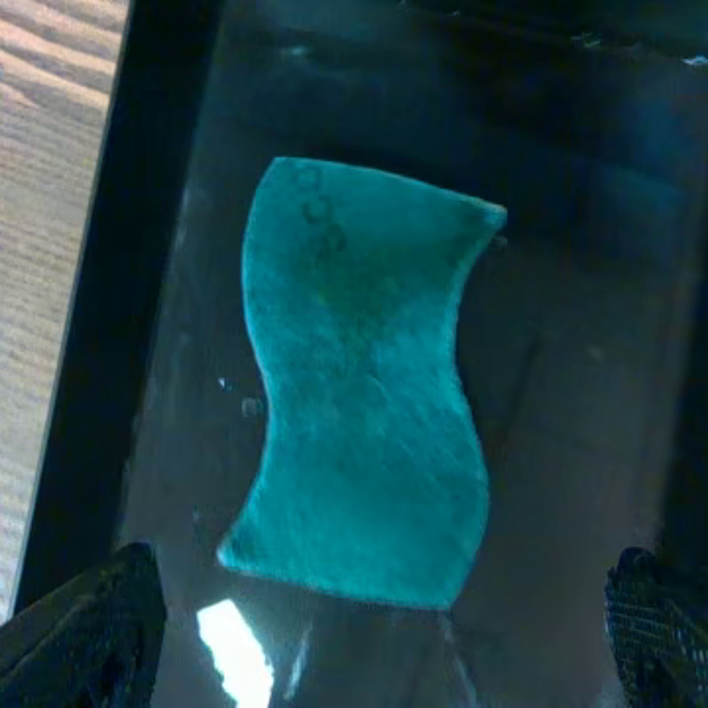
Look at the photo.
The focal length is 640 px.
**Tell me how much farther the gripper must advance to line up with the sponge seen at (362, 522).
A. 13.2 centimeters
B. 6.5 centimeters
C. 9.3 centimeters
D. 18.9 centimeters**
B

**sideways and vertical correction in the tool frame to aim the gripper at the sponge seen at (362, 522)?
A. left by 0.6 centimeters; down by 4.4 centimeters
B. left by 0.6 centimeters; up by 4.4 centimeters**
A

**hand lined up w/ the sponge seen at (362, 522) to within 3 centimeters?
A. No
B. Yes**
A

